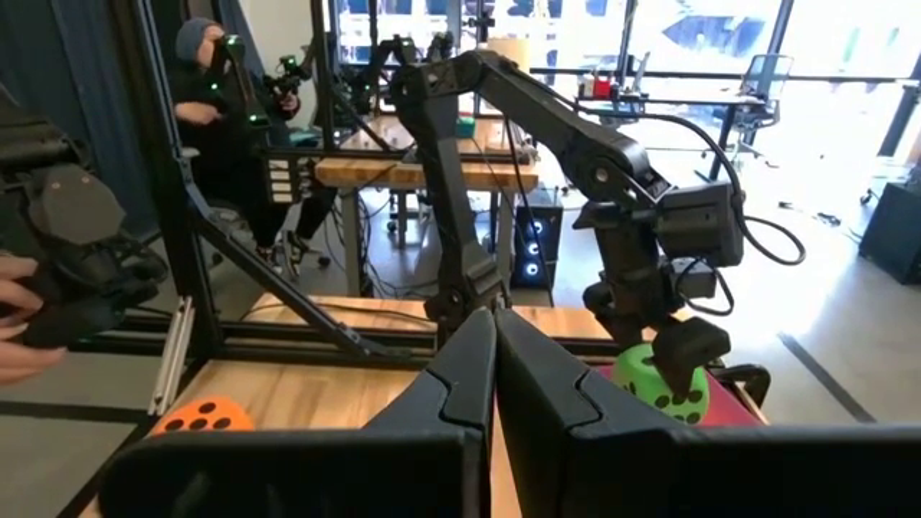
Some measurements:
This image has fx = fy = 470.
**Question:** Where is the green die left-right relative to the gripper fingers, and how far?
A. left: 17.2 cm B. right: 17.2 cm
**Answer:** B

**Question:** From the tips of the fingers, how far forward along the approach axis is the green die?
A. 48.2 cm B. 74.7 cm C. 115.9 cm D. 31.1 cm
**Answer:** D

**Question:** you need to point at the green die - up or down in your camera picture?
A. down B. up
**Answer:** A

